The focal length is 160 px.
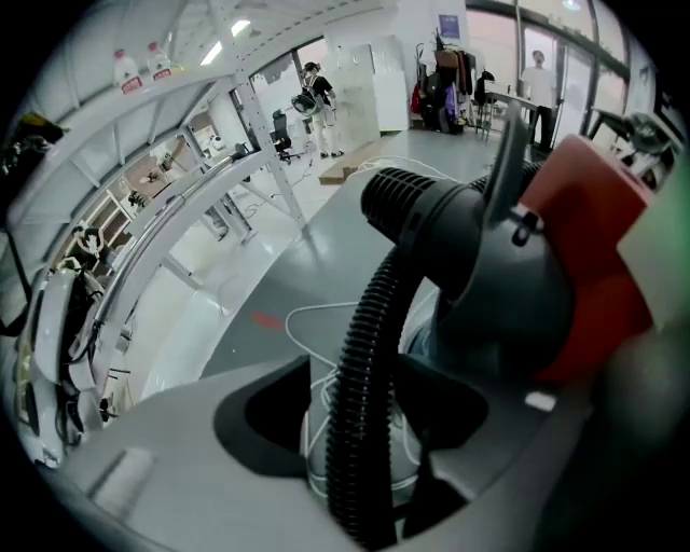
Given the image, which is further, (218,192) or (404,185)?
(218,192)

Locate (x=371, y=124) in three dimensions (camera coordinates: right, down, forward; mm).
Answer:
(394, -2745, 2309)

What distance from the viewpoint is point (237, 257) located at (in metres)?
0.93

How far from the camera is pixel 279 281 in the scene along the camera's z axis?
58.7 cm

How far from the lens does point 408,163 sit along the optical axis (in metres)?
1.08

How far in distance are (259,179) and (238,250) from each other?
2.70 meters

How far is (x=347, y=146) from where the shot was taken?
2780mm

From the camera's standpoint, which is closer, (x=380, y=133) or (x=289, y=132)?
(x=380, y=133)

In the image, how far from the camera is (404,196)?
0.09 metres

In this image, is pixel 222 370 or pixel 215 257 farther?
pixel 215 257

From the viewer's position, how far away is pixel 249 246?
97.6cm

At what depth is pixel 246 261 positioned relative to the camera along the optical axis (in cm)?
88.3

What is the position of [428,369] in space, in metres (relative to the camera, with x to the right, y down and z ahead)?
(0.042, 0.050, 0.074)

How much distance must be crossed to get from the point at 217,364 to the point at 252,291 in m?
0.30

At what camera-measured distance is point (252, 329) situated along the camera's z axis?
0.48 metres

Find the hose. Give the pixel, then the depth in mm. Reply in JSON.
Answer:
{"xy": [361, 377], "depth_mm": 75}

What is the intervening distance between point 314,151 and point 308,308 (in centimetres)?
407.1

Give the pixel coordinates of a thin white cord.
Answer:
(288, 325)

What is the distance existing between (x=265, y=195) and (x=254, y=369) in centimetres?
91.1
